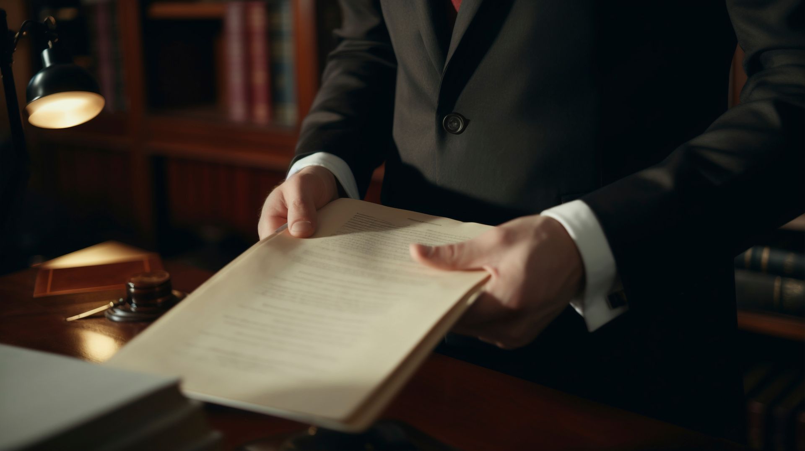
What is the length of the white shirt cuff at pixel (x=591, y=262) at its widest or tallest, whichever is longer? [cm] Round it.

About 9 centimetres.

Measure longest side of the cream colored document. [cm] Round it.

About 26 centimetres.

